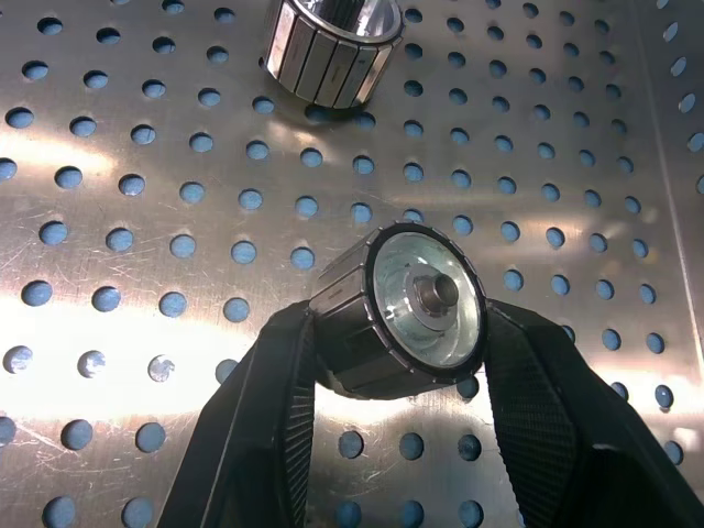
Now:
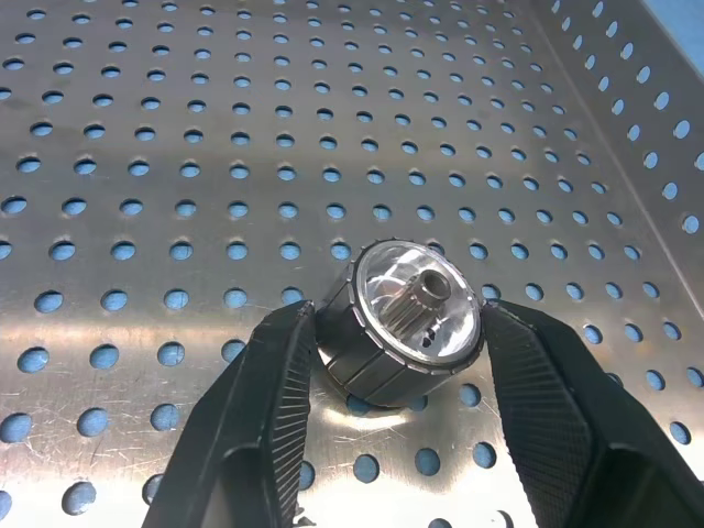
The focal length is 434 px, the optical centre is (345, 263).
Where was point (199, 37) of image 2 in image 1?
out of view
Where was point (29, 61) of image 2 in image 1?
out of view
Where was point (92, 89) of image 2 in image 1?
out of view
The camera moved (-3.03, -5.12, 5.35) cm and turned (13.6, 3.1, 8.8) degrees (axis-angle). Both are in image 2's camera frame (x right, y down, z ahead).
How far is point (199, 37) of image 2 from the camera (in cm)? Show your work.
In image 1: out of view, so can't triangulate
Estimated depth ≈ 18.8 cm
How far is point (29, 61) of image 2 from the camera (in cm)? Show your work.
In image 1: out of view, so can't triangulate
Estimated depth ≈ 16.4 cm
